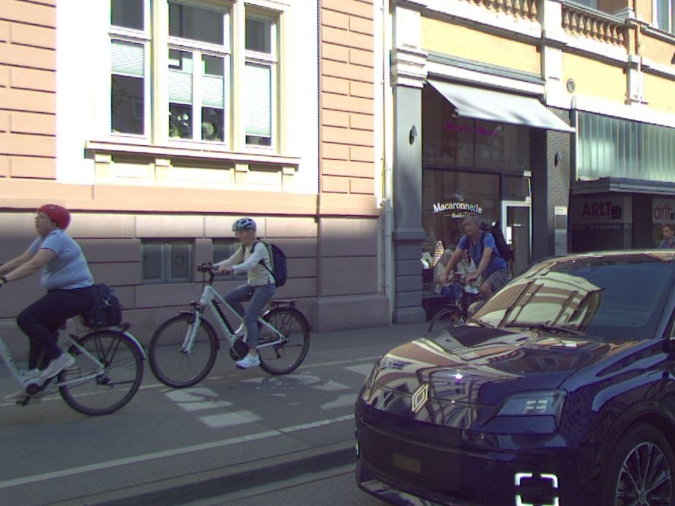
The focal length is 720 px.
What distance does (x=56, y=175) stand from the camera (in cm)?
935

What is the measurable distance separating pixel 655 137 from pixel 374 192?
8494 mm

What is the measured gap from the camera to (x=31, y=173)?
9103mm

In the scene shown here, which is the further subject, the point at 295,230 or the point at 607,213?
the point at 607,213

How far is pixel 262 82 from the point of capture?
11.3m

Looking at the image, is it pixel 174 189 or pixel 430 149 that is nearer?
pixel 174 189

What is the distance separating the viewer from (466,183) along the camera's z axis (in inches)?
680

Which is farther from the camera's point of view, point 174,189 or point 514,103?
point 514,103

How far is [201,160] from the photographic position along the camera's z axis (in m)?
10.5

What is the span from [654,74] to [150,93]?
12654 mm

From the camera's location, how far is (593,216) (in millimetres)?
16991

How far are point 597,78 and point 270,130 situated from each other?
844cm

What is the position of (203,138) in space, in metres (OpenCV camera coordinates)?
(-1.96, -1.64, 10.89)

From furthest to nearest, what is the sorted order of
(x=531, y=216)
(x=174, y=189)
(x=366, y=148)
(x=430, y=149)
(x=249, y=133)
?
(x=430, y=149), (x=531, y=216), (x=366, y=148), (x=249, y=133), (x=174, y=189)

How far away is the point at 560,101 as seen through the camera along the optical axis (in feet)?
48.4

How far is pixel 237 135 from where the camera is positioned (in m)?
10.8

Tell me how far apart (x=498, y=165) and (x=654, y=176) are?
3.90 metres

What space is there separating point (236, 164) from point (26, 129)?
2.85 meters

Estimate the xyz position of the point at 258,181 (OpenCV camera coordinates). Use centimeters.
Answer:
(-117, -103, 1103)

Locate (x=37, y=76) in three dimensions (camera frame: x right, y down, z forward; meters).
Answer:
(-3.63, -2.08, 9.11)

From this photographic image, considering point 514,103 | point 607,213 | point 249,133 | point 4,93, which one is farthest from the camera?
point 607,213

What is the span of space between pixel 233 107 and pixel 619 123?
31.0 feet

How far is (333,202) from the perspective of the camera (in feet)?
38.2
